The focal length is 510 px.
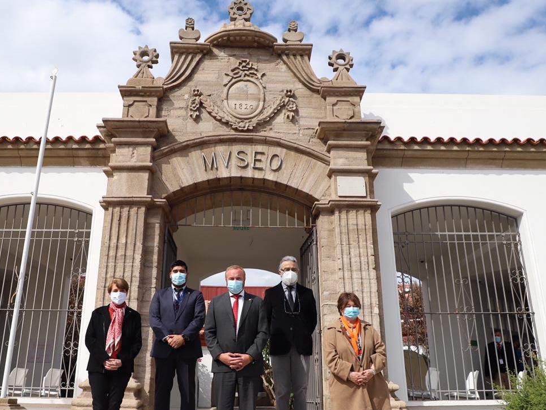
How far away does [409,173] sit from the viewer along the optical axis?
7.68m

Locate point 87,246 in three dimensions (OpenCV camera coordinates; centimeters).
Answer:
(-328, 74, 892)

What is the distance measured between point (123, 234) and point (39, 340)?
5.54 m

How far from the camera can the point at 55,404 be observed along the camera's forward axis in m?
6.43

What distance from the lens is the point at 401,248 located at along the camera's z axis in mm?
7512

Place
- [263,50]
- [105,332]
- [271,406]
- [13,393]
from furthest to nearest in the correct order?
[271,406] → [263,50] → [13,393] → [105,332]

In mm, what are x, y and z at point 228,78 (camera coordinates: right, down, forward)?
(-666, -1879, 7583)

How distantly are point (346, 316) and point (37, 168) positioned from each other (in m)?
4.60

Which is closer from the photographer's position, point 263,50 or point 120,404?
point 120,404

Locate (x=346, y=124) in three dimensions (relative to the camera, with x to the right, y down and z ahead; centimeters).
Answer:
(100, -110, 707)

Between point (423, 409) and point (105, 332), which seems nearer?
point (105, 332)

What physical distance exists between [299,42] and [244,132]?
1779 millimetres

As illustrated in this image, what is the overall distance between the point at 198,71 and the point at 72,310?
3863 mm

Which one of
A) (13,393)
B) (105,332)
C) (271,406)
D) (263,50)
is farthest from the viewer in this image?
(271,406)

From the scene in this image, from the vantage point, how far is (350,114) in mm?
7355

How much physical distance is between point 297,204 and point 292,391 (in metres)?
2.76

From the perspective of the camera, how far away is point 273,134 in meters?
7.23

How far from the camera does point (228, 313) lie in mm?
4974

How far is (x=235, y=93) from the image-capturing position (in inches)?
295

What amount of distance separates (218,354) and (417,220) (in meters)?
6.14

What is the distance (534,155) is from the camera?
7.82 metres

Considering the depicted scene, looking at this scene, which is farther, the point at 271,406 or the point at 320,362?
the point at 271,406

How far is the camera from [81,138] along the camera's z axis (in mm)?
7259
